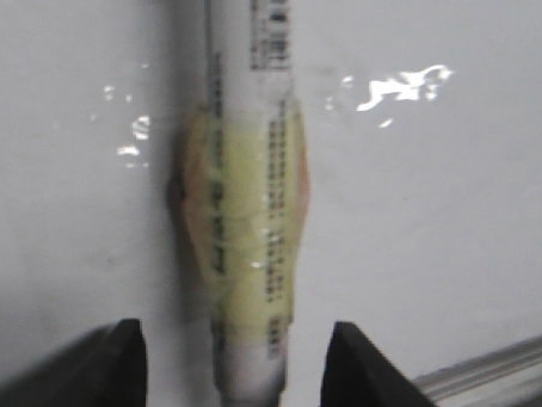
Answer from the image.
* **nearer item, the spot at 408,356 vs the marker:** the marker
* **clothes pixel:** not in view
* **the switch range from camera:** no switch in this image
